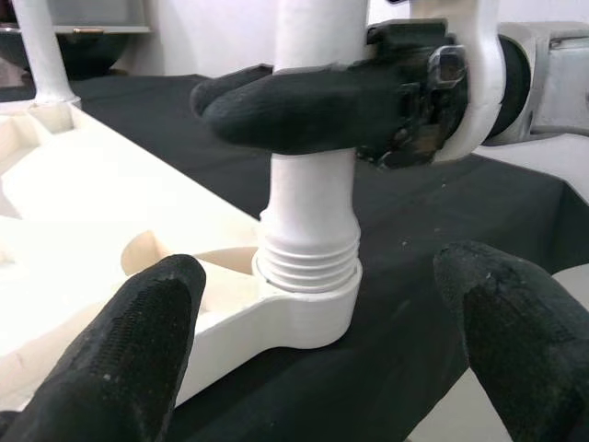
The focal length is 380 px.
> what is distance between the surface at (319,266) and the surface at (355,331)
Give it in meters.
0.065 m.
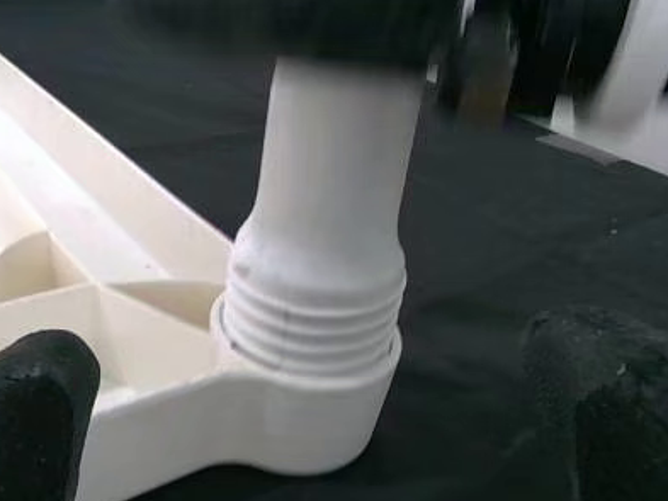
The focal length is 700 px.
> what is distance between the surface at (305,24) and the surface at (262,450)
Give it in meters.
0.134 m.
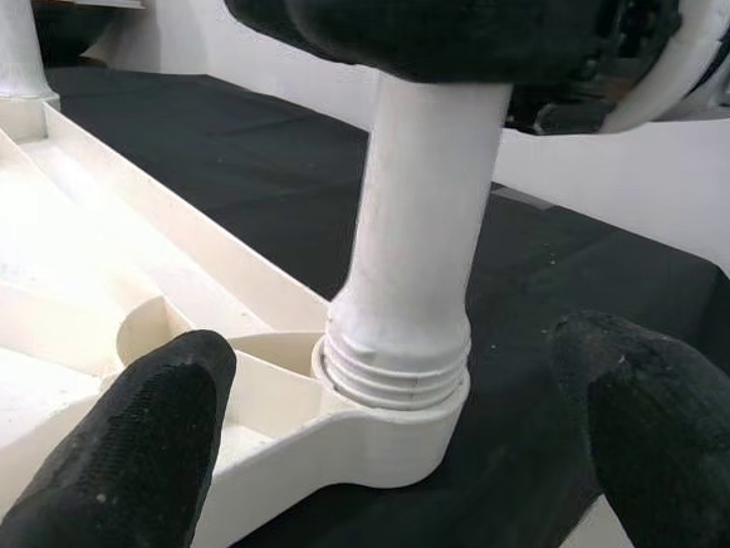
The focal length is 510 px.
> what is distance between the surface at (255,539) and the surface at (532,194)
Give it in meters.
0.524 m.
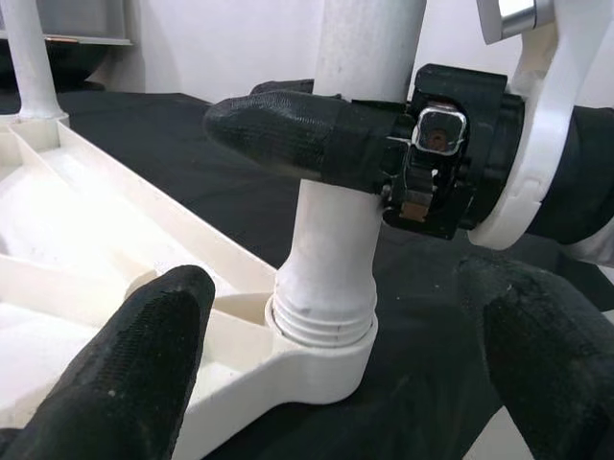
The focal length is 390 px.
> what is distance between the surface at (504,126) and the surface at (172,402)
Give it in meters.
0.119 m.
